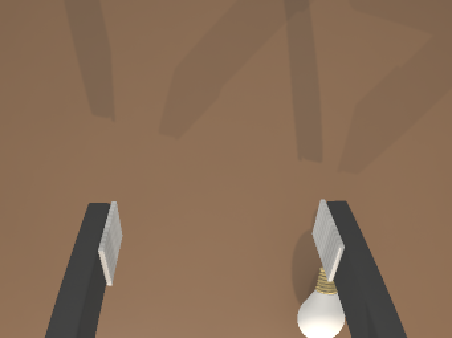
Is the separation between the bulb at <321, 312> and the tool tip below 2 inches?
No
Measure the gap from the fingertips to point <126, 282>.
Looks like 3.1 inches.
